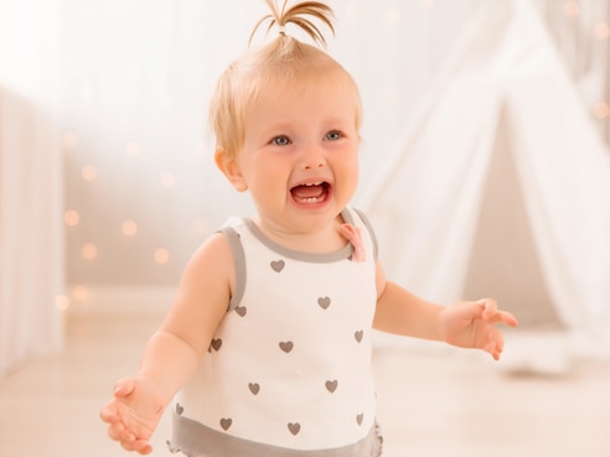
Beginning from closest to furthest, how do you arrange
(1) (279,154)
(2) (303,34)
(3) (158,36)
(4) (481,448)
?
1. (1) (279,154)
2. (4) (481,448)
3. (2) (303,34)
4. (3) (158,36)

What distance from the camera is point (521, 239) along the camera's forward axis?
3288mm

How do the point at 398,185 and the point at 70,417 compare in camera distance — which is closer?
the point at 70,417

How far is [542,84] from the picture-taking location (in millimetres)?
2950

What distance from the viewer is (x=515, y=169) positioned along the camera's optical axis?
3278mm

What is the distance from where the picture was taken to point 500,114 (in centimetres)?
310

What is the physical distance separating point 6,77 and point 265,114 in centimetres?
188

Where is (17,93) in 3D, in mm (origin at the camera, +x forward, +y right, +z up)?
(2719, -816, 384)

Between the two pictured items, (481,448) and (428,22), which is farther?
(428,22)

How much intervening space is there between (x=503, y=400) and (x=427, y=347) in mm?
551

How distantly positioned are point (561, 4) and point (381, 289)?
2.71m

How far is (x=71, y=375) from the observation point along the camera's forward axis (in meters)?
2.67

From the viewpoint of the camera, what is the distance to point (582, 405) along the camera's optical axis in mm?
2364

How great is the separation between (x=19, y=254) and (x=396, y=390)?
1.12 m

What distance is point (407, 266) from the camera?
2968 mm

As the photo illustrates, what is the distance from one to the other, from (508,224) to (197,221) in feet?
4.01

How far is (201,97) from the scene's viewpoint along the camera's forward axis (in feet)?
12.2

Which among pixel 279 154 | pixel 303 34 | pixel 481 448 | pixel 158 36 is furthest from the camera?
pixel 158 36

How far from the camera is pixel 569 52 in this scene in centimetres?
359

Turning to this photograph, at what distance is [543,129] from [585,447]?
1215 mm

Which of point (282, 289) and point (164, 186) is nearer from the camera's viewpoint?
point (282, 289)

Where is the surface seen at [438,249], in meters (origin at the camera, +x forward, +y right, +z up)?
(2.99, 0.42, -0.07)

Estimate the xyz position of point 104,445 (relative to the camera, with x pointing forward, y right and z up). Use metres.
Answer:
(2.05, -0.43, -0.46)
